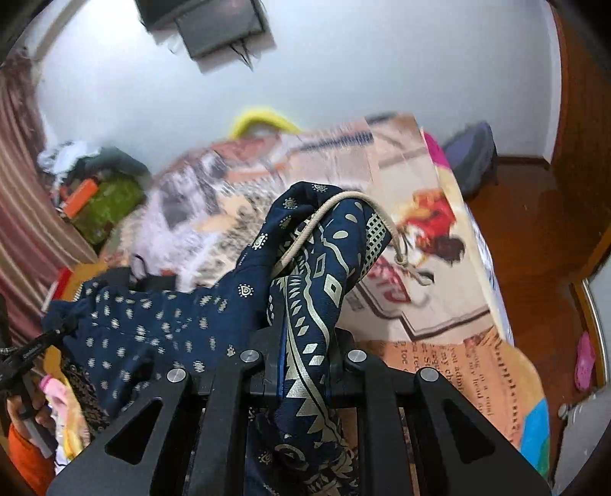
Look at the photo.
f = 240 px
(1) Determine whether the surface at [178, 248] is positioned farther from the camera than the surface at [479, 265]. Return JSON.
Solution: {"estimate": true}
(2) Which is the closer of the two, the surface at [398, 124] or the surface at [204, 388]? Return JSON.
Solution: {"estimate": "surface at [204, 388]"}
(3) Which one is deeper in the image, the surface at [451, 129] or the surface at [477, 257]? Return JSON.
Solution: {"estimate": "surface at [451, 129]"}
(4) If I'm looking through this camera, how far away is the surface at [288, 141]? In metres, please. Return JSON.
Solution: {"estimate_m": 0.541}
